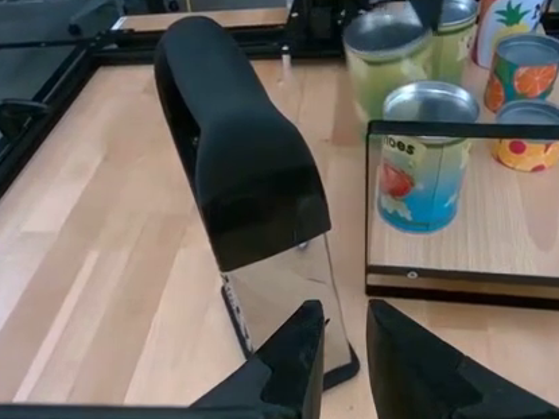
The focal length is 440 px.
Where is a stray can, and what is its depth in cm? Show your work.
Position in the image: (530, 53)
Opposite edges: (491, 66), (554, 83)
Apparent size = √((554 − 491)² + (83 − 66)²) = 65 px
Real size ≈ 5.9 cm
Depth = focal length × real size ÷ apparent size = 440 × 5.9 ÷ 65 = 39.9 cm
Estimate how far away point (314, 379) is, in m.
0.074
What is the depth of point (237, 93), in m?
0.160
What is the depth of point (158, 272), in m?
0.414
